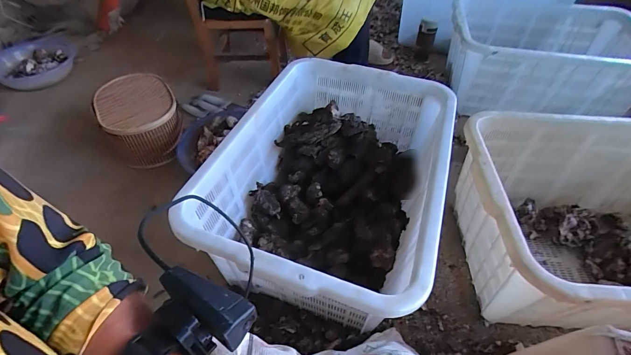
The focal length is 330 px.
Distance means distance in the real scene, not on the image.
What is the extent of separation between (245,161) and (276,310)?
0.324 meters

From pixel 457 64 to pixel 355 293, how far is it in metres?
1.001

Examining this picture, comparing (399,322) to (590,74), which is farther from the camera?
(590,74)

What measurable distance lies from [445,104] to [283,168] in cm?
44.1

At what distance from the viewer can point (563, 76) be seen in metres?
1.034

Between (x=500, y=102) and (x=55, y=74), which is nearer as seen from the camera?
(x=500, y=102)

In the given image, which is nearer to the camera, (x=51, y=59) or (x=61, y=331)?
(x=61, y=331)

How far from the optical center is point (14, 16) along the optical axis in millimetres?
1498

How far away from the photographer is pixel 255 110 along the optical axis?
742 mm

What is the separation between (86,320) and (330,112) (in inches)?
28.55

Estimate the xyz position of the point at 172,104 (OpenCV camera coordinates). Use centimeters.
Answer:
(-42.5, -21.8, 98.3)

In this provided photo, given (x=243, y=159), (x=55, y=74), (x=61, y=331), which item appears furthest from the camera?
(x=55, y=74)

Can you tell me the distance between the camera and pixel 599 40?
1.283 metres

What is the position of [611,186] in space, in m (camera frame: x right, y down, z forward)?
(0.796, 0.024, 0.886)

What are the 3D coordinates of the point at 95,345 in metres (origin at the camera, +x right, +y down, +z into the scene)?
(-0.142, 0.109, 0.213)

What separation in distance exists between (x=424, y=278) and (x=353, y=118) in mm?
469

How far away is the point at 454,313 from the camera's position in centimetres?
74.2

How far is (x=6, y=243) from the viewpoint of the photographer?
0.679 ft

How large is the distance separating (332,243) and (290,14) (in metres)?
0.691

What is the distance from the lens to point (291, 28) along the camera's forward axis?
104.1 centimetres

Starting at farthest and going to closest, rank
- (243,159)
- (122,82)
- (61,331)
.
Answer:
(122,82) > (243,159) > (61,331)

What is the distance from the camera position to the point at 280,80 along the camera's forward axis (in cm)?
84.4

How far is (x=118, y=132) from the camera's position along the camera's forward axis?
908 mm
